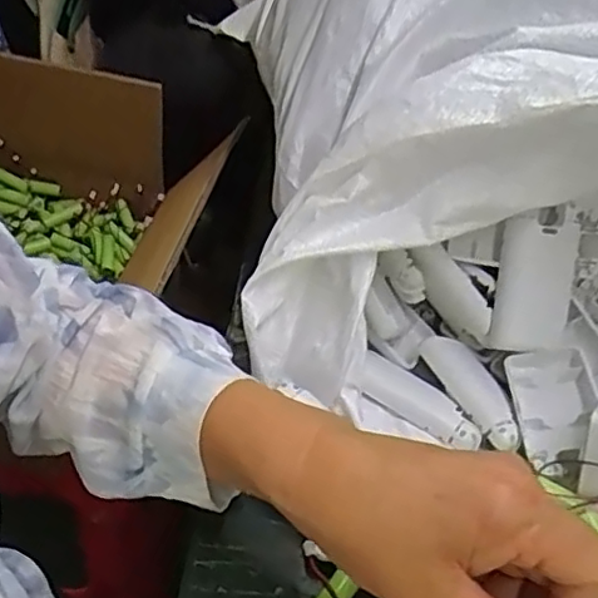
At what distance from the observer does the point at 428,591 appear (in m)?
0.266

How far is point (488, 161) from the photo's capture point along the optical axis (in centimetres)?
42.5

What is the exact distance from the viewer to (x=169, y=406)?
1.055ft

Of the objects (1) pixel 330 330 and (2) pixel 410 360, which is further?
(2) pixel 410 360

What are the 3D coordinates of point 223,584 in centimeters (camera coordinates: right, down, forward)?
(-3.8, 14.8, 35.6)

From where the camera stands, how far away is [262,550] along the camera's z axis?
1.228 feet

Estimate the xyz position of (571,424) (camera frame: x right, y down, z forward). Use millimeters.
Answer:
(155, 74, 430)

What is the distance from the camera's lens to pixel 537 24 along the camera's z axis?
46.7 cm

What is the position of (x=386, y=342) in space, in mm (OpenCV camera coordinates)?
(56, 30, 479)

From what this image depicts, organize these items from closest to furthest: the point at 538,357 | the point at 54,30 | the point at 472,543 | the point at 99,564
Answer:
the point at 472,543 < the point at 538,357 < the point at 99,564 < the point at 54,30

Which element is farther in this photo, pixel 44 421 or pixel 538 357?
pixel 538 357

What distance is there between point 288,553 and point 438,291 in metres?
0.204

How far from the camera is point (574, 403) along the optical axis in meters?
0.439

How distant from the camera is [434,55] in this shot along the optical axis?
480 mm

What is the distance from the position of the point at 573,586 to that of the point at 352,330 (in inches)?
7.27

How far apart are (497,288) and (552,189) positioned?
0.074 meters

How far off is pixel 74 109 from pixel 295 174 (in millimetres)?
414

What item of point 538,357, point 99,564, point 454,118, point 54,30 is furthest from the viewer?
point 54,30

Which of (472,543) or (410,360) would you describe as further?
(410,360)

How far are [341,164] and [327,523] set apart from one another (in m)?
0.212

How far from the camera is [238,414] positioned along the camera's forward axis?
0.308 meters

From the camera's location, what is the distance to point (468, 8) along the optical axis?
487mm

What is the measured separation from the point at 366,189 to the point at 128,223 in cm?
48.5
